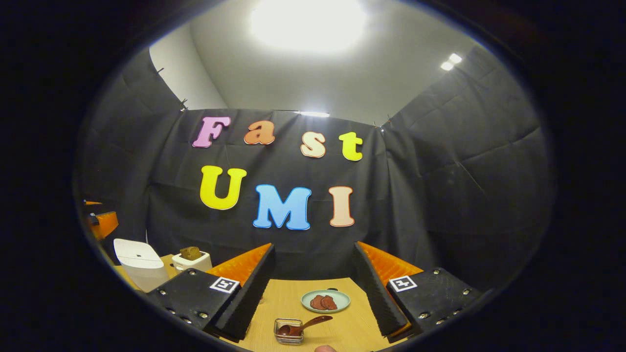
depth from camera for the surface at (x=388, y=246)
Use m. About 0.882 m
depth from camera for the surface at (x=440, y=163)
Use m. About 0.695 m
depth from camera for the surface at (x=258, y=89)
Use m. About 2.297 m
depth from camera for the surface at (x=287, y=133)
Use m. About 1.188 m
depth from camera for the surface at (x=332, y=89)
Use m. About 2.206 m
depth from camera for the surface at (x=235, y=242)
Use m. About 0.856 m
